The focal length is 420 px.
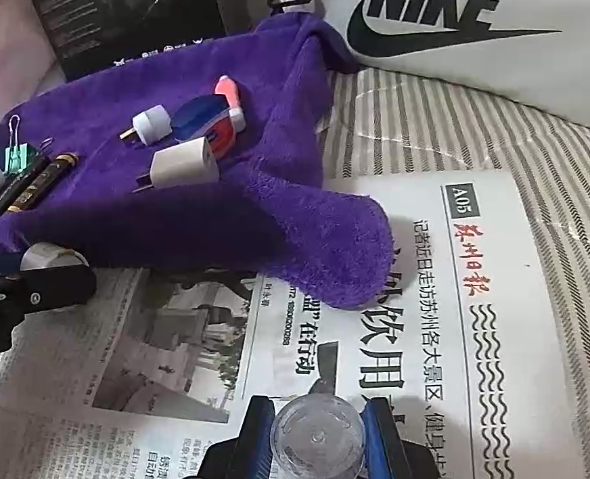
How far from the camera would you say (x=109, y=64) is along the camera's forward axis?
41.4 centimetres

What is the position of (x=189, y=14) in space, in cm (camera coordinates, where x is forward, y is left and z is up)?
(37.0, 10.8, 23.2)

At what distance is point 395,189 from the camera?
0.619 ft

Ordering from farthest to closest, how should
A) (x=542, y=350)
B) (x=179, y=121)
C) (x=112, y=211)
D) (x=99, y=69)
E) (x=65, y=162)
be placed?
(x=99, y=69) > (x=65, y=162) > (x=179, y=121) > (x=112, y=211) > (x=542, y=350)

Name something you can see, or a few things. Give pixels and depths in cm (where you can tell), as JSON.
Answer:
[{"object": "clear round plastic lid", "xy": [319, 441]}, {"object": "newspaper", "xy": [446, 316], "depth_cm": 13.9}]

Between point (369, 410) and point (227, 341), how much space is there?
0.068m

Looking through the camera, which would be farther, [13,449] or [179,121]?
[179,121]

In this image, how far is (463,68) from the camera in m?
0.244

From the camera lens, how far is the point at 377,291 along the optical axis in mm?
144

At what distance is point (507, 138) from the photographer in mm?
216

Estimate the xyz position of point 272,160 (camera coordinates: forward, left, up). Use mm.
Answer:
(161, 9, 31)

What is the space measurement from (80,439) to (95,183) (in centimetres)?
17.4

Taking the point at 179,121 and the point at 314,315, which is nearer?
the point at 314,315

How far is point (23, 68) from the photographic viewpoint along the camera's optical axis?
385 mm

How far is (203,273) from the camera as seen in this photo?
0.596 feet

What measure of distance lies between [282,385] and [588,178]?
0.190 m

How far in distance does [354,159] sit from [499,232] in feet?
0.301

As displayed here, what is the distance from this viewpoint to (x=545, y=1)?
0.175 meters
